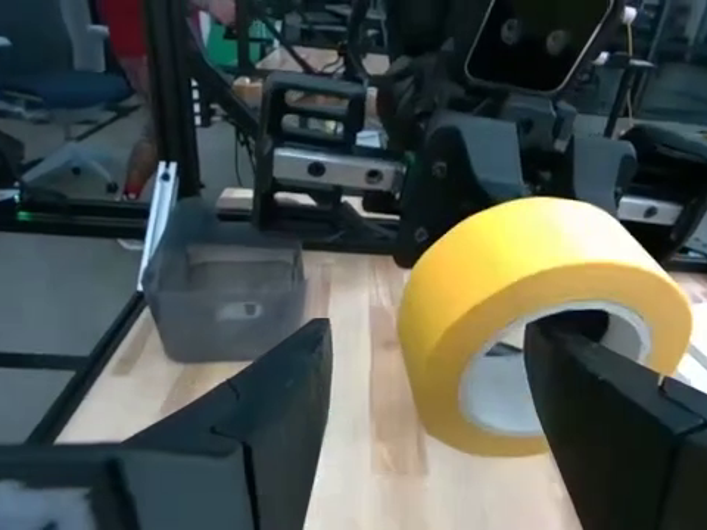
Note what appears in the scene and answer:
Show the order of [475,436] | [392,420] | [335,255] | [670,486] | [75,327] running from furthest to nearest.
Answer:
[75,327], [335,255], [392,420], [475,436], [670,486]

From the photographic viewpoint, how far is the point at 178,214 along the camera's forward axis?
0.535 metres

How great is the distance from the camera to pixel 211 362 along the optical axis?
1.461 ft

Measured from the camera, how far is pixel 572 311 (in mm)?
99

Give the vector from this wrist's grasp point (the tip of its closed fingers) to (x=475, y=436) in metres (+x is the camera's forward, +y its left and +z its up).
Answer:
(0.004, -0.009, -0.023)

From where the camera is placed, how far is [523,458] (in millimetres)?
367

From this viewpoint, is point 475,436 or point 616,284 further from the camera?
point 475,436

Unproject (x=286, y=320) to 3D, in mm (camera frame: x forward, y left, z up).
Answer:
(434, 59, -49)

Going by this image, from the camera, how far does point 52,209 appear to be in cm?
65.0

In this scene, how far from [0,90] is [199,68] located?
8.693 feet

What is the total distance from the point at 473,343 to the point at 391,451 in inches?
11.98

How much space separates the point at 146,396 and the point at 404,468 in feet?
0.715

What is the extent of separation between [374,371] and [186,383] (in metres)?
0.164

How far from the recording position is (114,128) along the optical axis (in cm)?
358.8

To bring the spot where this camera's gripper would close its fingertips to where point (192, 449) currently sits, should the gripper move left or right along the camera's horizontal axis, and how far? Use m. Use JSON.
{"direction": "left", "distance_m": 0.039}

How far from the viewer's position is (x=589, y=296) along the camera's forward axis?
9.0 cm

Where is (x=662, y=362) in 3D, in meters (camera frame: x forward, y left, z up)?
(0.104, -0.071, -0.022)

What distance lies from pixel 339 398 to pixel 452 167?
0.316m

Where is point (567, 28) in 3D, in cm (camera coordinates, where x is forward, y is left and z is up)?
(14.2, -6.6, 7.3)

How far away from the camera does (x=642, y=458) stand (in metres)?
0.064

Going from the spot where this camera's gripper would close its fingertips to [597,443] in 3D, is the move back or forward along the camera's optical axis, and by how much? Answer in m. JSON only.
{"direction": "back", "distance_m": 0.032}

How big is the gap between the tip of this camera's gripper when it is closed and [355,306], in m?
0.426

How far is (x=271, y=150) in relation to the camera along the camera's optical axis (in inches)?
6.14

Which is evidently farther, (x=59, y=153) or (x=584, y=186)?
(x=59, y=153)

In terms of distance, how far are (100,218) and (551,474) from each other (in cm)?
59.6

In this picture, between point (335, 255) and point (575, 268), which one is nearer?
point (575, 268)

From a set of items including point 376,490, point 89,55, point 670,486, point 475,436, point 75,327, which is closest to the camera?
point 670,486
